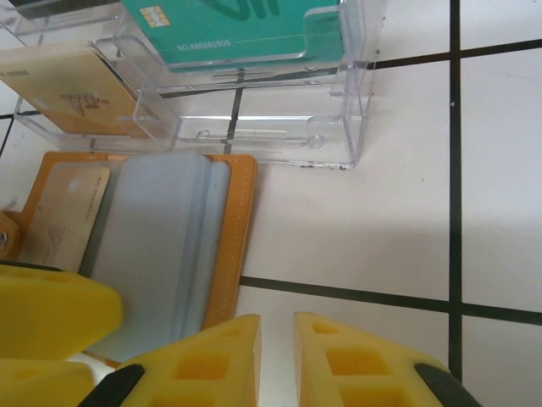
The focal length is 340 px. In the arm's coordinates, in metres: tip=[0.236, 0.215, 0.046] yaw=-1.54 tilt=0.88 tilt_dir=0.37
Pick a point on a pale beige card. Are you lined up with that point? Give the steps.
Pale beige card: at (63, 213)
Where the gripper would land if lowered straight down: (315, 329)
Offset right in the picture ≈ -0.138 m
Offset up in the picture ≈ 0.063 m
Picture right, in the arm's axes = (cos(yaw), sin(yaw)) = (cos(-1.54), sin(-1.54)) = (0.031, -1.000)
Picture up, in the arm's axes = (-sin(yaw), cos(yaw)) = (1.000, 0.031)
Move = offset right × picture right + offset up × picture up = -0.138 × (0.031, -1.000) + 0.063 × (1.000, 0.031) = (0.059, 0.140) m
Target = tip + move = (0.236, 0.215) + (0.059, 0.140) = (0.295, 0.355) m
Length of the move = √(0.059² + 0.140²) = 0.152 m
Lined up (within 0.02 m)? 0.152 ≥ 0.02, so no
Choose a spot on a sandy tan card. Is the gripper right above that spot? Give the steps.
Sandy tan card: at (72, 97)
Where the gripper would land if lowered straight down: (315, 329)
Offset right in the picture ≈ -0.110 m
Offset up in the picture ≈ 0.112 m
Picture right, in the arm's axes = (cos(yaw), sin(yaw)) = (cos(-1.54), sin(-1.54)) = (0.031, -1.000)
Picture up, in the arm's axes = (-sin(yaw), cos(yaw)) = (1.000, 0.031)
Move = offset right × picture right + offset up × picture up = -0.110 × (0.031, -1.000) + 0.112 × (1.000, 0.031) = (0.109, 0.113) m
Target = tip + move = (0.236, 0.215) + (0.109, 0.113) = (0.345, 0.328) m
Length of the move = √(0.109² + 0.113²) = 0.157 m
Lined up (within 0.02 m)? 0.157 ≥ 0.02, so no
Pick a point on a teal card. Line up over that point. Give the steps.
Teal card: at (229, 25)
Where the gripper would land if lowered straight down: (315, 329)
Offset right in the picture ≈ -0.014 m
Offset up in the picture ≈ 0.111 m
Picture right, in the arm's axes = (cos(yaw), sin(yaw)) = (cos(-1.54), sin(-1.54)) = (0.031, -1.000)
Picture up, in the arm's axes = (-sin(yaw), cos(yaw)) = (1.000, 0.031)
Move = offset right × picture right + offset up × picture up = -0.014 × (0.031, -1.000) + 0.111 × (1.000, 0.031) = (0.111, 0.017) m
Target = tip + move = (0.236, 0.215) + (0.111, 0.017) = (0.347, 0.232) m
Length of the move = √(0.111² + 0.017²) = 0.112 m
Lined up already (within 0.02 m)? 0.112 ≥ 0.02, so no
